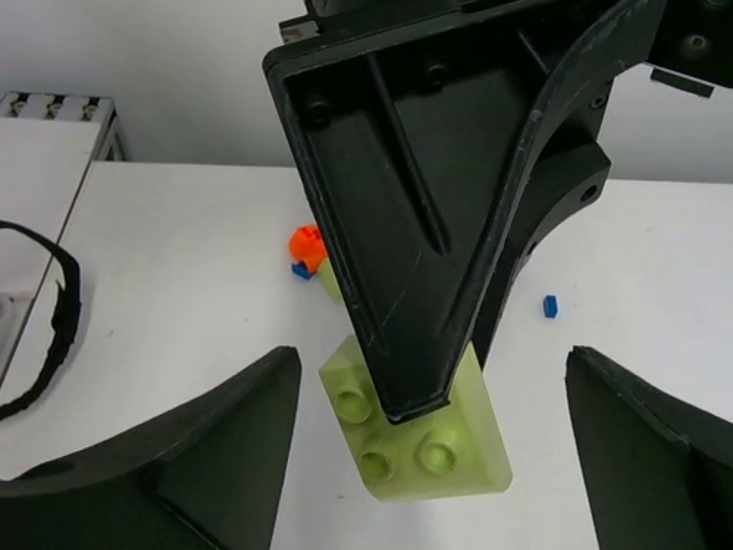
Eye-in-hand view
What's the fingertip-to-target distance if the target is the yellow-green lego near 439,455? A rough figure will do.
3 cm.

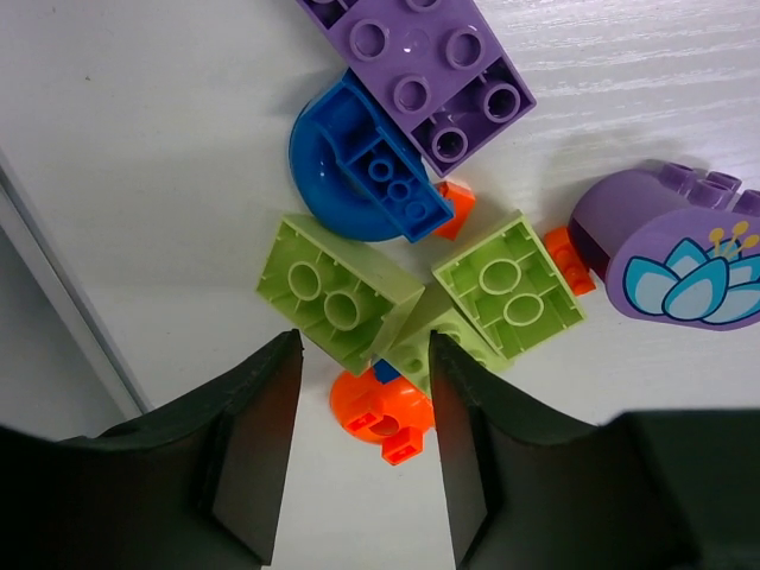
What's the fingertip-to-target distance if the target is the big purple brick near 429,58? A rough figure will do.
8 cm.

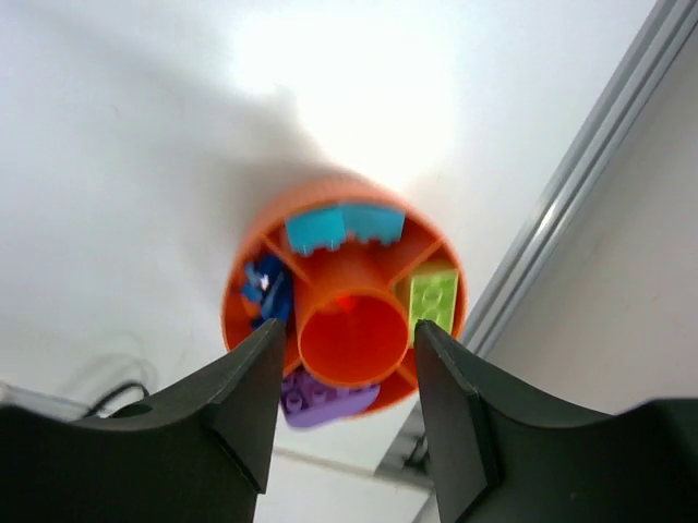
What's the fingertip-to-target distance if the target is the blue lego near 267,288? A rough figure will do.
17 cm.

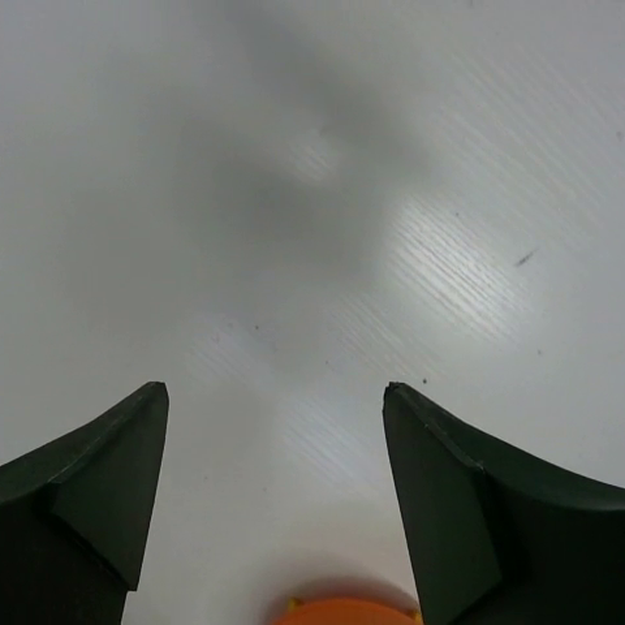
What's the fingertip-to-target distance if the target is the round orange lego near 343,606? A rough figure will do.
28 cm.

